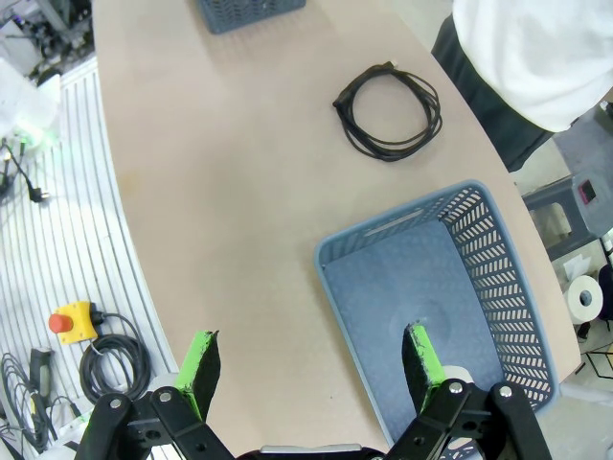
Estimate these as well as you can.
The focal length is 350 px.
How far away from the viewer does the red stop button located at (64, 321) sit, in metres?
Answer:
0.513m
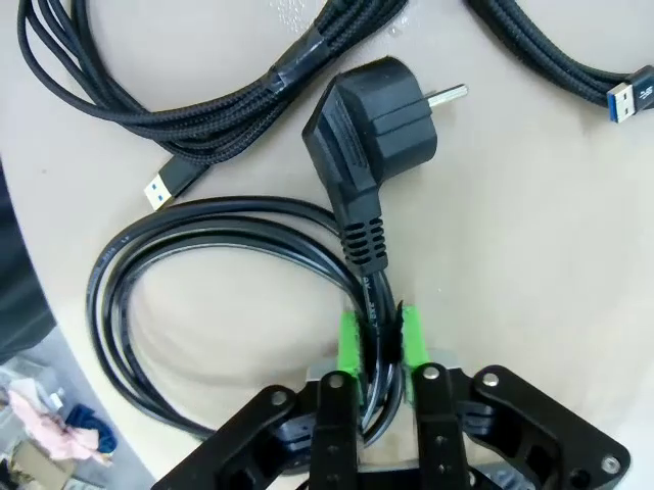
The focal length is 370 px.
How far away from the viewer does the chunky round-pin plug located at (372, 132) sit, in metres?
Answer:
0.104m
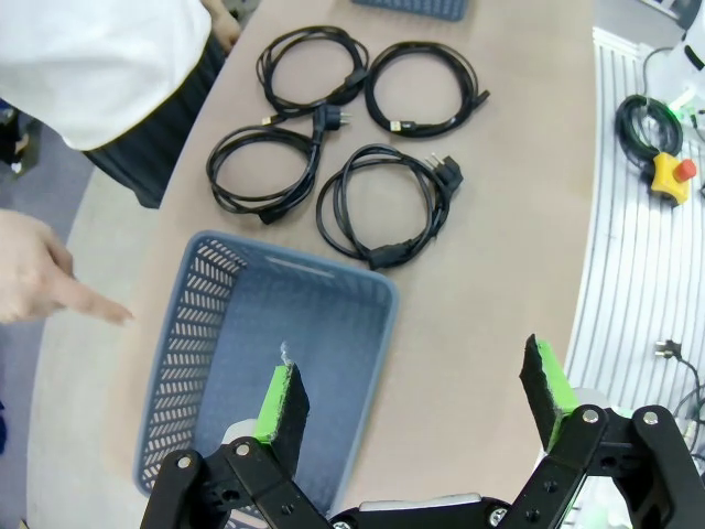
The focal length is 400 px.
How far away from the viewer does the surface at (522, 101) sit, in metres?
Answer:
0.523m
